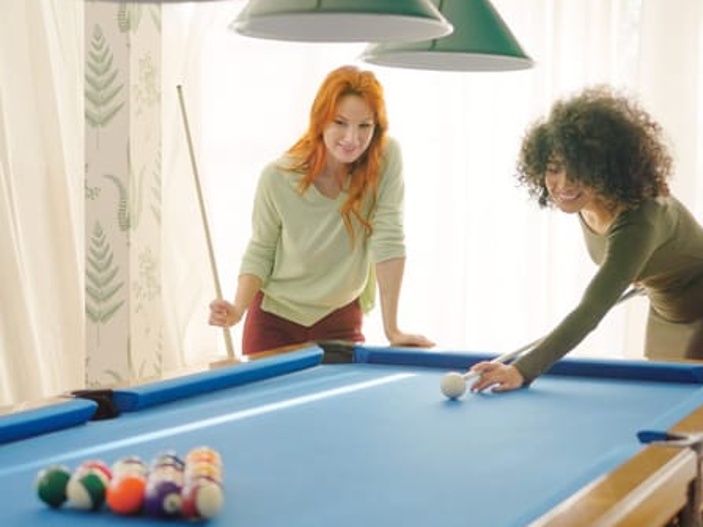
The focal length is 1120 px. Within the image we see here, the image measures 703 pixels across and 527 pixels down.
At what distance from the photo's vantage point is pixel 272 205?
3371mm

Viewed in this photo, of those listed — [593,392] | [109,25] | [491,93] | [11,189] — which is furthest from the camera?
[491,93]

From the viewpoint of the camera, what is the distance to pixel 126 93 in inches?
126

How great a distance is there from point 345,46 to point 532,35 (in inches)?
35.4

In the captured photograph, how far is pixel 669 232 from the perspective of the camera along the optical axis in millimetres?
2650

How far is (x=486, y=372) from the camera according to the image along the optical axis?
2.31 m

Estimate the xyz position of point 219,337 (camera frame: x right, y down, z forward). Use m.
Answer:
(-0.58, 0.32, 4.93)

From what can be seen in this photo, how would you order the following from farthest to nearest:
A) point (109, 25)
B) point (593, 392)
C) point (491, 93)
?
point (491, 93)
point (109, 25)
point (593, 392)

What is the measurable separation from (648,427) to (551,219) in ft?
9.15

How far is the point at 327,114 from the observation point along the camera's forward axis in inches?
127

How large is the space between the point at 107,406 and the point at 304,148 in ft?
4.90

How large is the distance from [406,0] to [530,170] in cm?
87

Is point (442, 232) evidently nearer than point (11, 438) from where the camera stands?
No

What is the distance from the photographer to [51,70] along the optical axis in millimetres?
4042

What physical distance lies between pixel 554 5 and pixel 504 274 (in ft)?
3.61

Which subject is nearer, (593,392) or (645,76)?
(593,392)

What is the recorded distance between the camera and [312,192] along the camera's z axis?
11.0ft

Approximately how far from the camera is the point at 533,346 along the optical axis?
2397mm

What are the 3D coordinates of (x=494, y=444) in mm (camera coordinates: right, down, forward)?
(225, 285, 1761)

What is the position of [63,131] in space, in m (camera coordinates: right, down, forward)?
(-1.05, -0.48, 4.12)

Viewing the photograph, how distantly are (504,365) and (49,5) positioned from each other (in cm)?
251

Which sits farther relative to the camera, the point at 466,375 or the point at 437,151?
the point at 437,151

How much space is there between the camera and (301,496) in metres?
1.45
